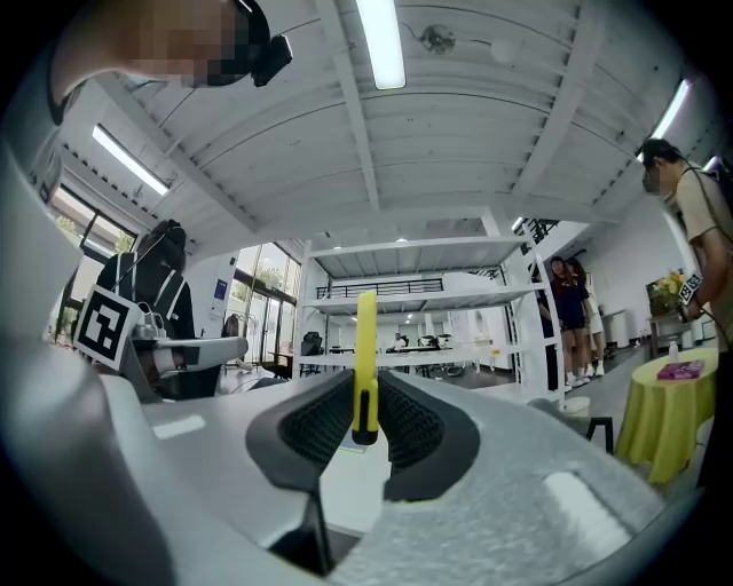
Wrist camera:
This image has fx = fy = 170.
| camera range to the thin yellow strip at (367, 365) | 0.1 m |
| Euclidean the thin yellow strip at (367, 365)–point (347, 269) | 1.6 m |
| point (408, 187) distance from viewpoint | 1.8 m |
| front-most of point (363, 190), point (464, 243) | point (464, 243) |
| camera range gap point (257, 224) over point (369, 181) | 0.8 m |
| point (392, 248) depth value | 1.2 m |
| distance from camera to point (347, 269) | 1.7 m |
